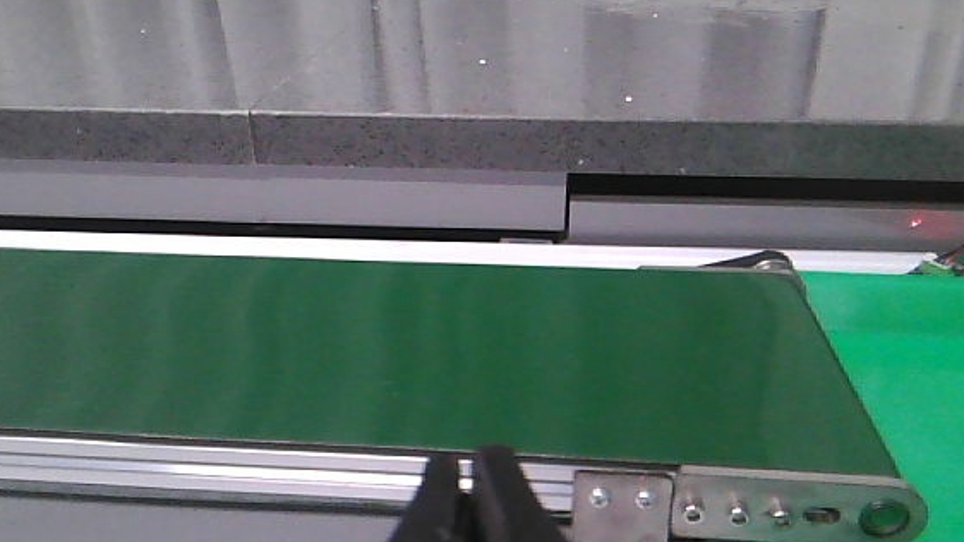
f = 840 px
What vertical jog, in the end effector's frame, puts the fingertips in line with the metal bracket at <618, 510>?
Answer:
Down: 10.4 centimeters.
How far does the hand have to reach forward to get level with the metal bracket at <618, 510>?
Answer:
~14.7 centimeters.
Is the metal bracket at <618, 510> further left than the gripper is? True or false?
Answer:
False.
